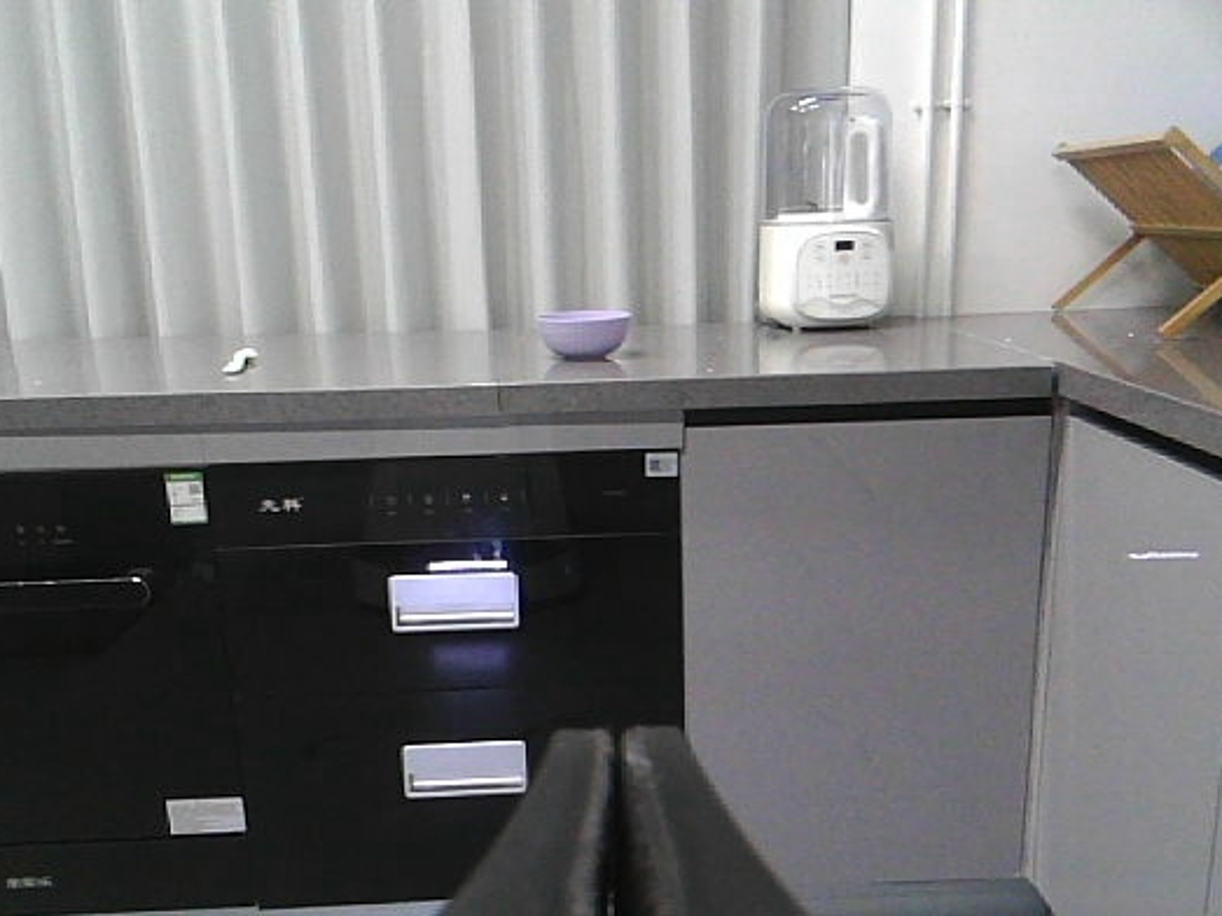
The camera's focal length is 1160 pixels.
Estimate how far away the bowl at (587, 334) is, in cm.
152.8
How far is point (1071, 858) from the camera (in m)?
1.467
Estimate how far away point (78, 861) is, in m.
1.553
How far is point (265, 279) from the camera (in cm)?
199.2
